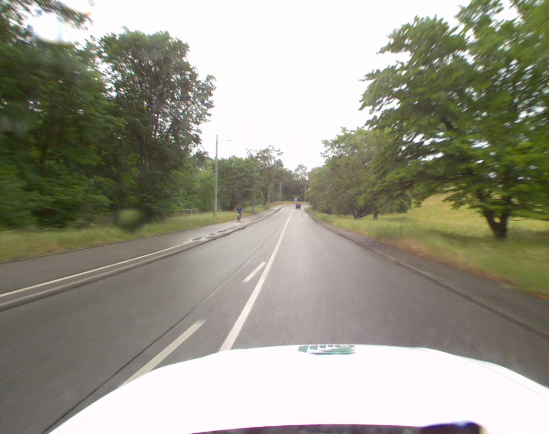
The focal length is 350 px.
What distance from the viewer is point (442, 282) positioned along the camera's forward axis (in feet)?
22.1

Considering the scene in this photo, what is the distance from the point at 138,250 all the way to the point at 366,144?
113ft

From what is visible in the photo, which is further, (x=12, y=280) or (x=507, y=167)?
(x=507, y=167)

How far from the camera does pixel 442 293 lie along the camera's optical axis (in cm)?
619

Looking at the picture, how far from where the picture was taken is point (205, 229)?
88.0 feet

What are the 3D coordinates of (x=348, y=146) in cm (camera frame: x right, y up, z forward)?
(998, 920, 4499)

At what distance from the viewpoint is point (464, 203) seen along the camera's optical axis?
791 inches

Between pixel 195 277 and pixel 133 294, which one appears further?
pixel 195 277

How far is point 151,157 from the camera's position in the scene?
28444 mm

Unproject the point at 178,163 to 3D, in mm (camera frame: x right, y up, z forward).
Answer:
(-7079, 4076, 28048)

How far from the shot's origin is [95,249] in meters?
13.3

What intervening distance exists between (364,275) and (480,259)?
9.44ft

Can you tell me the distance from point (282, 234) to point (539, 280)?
18.3 meters

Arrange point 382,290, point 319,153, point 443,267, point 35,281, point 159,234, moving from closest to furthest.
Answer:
point 382,290
point 35,281
point 443,267
point 159,234
point 319,153

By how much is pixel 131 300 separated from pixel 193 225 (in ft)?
70.7

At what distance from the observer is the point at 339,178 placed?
46.2 meters

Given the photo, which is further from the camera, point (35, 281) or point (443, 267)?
point (443, 267)

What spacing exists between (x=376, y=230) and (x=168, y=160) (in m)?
16.8

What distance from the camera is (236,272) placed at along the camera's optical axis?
925 cm

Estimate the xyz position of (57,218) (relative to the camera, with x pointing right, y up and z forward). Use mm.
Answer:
(-10577, -60, 19086)

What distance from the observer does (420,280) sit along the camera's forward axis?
743 cm

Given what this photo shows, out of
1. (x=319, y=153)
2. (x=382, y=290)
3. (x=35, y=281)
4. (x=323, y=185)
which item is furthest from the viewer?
(x=319, y=153)

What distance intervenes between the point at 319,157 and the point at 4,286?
45845 mm
